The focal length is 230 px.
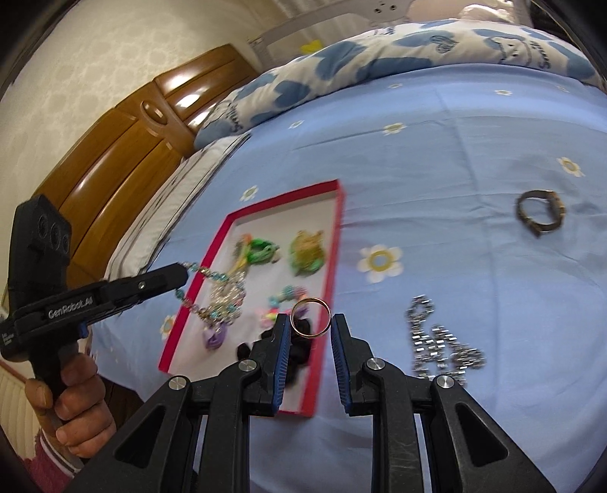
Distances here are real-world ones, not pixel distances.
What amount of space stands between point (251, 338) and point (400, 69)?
33.19 inches

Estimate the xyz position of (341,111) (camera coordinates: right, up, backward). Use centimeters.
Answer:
(8.7, 39.9, -53.0)

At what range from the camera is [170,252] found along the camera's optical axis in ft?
1.637

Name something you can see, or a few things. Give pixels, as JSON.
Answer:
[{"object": "bracelet", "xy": [207, 288]}, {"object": "silver chain", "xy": [440, 345]}, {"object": "gold ring", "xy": [310, 317]}, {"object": "watch", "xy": [541, 212]}]

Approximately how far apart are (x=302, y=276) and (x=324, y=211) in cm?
10.5

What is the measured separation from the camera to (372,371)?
2.94 inches

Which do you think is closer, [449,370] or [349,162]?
[449,370]

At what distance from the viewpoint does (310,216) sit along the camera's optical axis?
32.2 cm

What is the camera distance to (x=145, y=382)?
0.270 metres

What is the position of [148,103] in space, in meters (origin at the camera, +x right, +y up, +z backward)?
(-0.801, 0.789, -0.764)

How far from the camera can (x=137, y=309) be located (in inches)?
16.42

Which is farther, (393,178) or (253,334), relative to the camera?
(393,178)

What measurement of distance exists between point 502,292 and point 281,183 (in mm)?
393

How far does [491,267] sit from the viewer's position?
16.3cm

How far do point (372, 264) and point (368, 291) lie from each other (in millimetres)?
31

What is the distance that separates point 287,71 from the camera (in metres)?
0.703

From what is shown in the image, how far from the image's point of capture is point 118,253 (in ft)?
2.044
